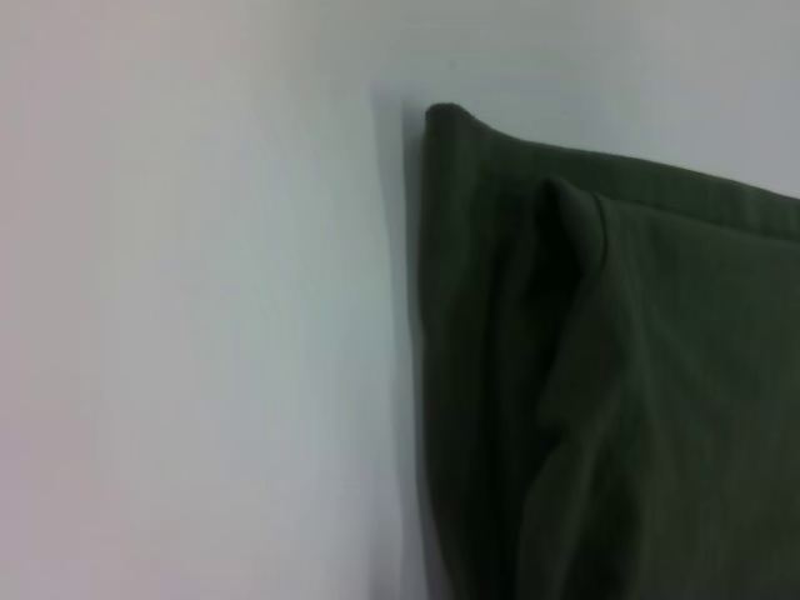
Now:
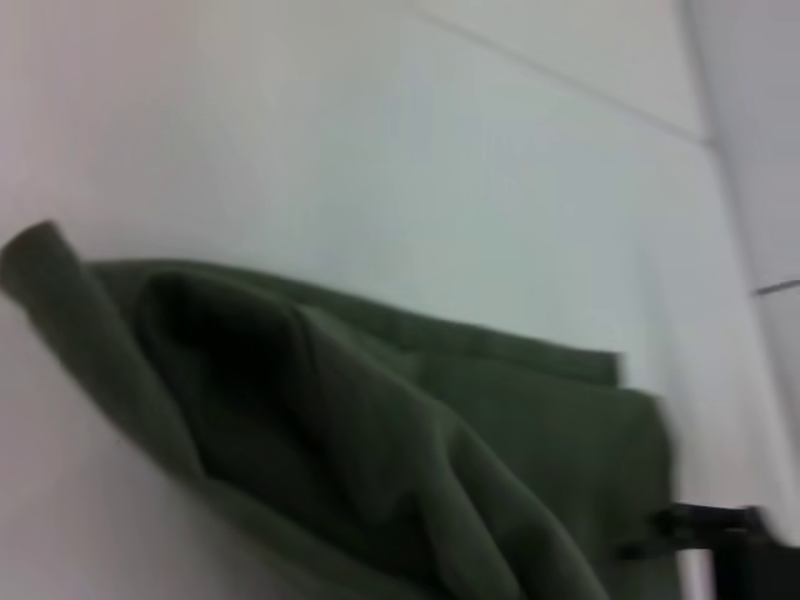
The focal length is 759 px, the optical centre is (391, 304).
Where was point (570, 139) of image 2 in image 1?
out of view
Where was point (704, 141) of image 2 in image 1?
out of view
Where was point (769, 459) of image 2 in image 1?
out of view
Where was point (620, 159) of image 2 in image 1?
out of view
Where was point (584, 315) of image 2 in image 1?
out of view
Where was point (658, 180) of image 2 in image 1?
out of view
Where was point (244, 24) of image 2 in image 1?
out of view
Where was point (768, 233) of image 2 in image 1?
out of view
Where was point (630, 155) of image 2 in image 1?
out of view
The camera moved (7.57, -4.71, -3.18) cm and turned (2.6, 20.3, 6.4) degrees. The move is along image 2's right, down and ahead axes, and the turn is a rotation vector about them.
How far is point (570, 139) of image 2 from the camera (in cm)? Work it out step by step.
In image 1: out of view, so can't triangulate
Depth: about 64.4 cm
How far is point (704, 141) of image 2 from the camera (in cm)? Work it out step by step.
In image 1: out of view, so can't triangulate
Depth: about 83.4 cm
